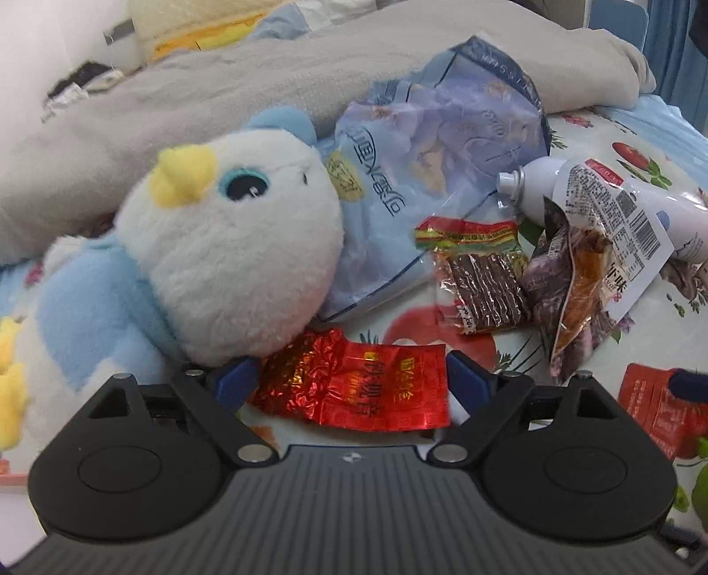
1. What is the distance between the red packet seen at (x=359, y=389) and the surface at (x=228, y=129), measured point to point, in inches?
9.7 in
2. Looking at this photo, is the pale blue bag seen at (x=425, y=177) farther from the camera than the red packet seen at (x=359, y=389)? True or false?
True
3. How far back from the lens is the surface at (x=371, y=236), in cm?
18.5 cm
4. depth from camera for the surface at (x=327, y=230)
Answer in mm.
154 mm
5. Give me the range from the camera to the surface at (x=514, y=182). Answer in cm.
21.9 cm
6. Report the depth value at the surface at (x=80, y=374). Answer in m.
0.094 m
